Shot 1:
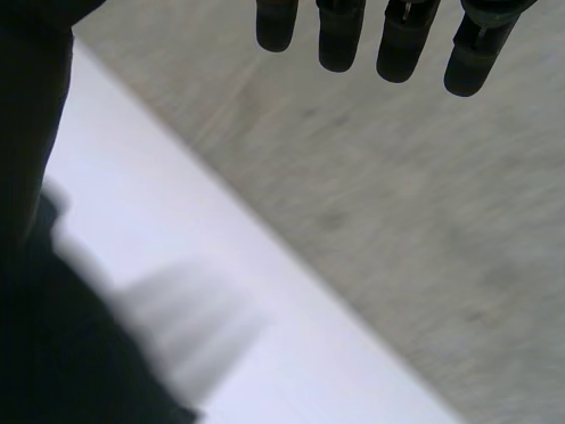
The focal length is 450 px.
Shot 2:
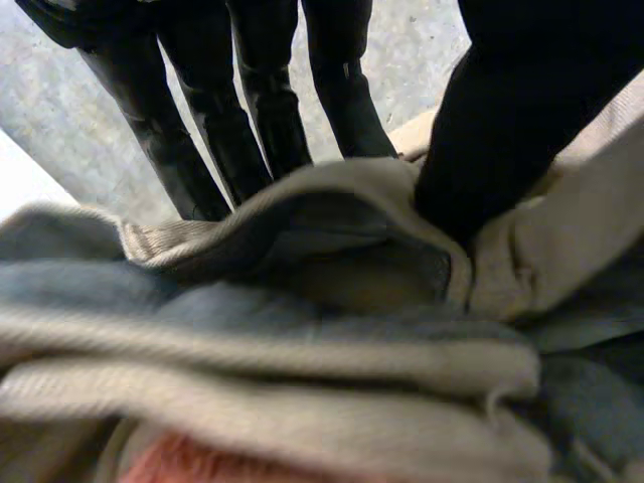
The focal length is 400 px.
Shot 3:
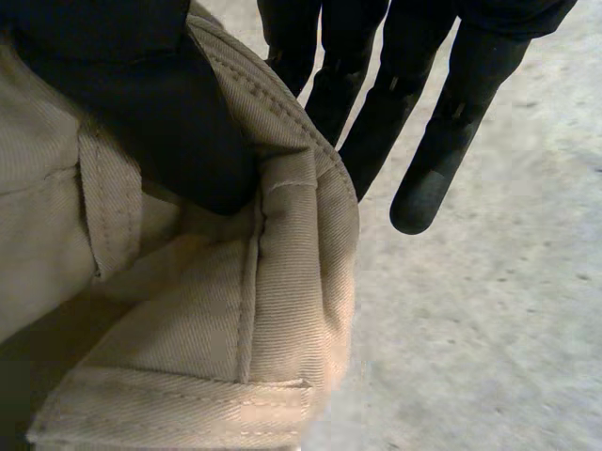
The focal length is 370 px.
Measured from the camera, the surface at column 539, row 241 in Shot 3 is 497 mm away.
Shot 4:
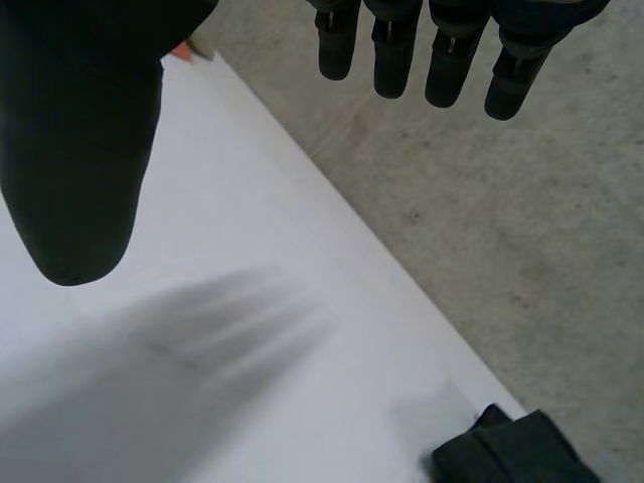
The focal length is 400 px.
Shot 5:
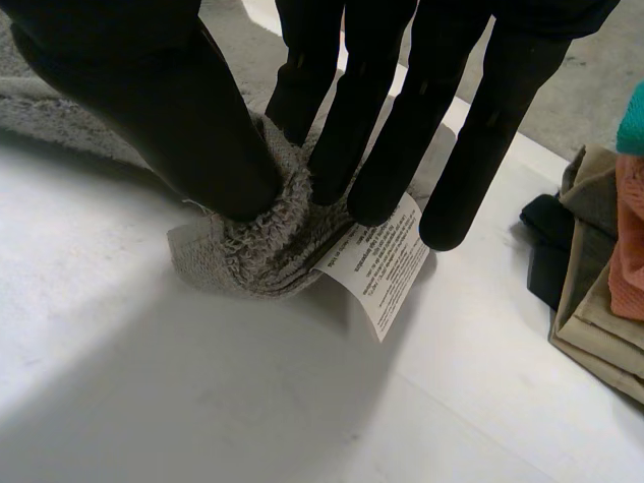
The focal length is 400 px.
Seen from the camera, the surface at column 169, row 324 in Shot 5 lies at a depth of 126 mm.
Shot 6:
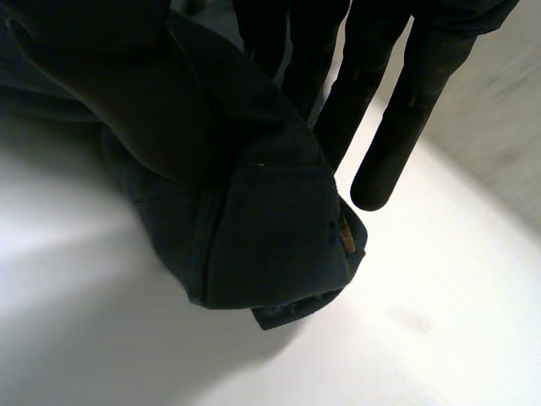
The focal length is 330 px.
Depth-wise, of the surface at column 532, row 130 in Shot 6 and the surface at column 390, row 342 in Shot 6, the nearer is the surface at column 390, row 342 in Shot 6.
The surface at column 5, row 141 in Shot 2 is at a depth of 429 mm.
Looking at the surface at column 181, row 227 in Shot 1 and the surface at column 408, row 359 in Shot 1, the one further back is the surface at column 408, row 359 in Shot 1.
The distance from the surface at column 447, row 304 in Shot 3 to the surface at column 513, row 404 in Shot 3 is 145 mm.
